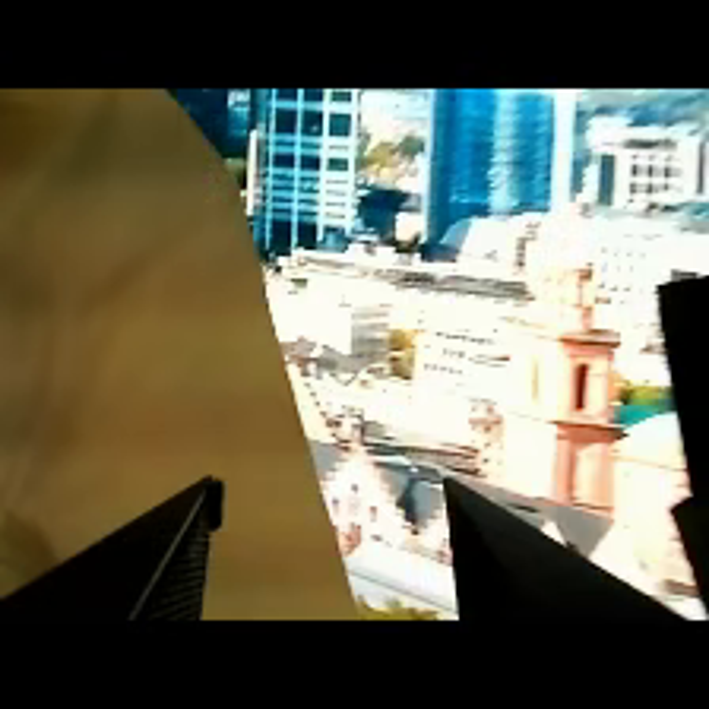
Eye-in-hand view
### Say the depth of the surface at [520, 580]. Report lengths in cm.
Close to 11.6 centimeters.

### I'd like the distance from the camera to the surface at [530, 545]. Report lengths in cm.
Looks like 12.3 centimeters.

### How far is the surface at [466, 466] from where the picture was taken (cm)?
Depth: 34.4 centimeters.

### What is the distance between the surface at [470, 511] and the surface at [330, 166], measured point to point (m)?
Estimated: 0.232 meters.

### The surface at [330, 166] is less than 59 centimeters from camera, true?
yes

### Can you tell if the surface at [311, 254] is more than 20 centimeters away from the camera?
yes

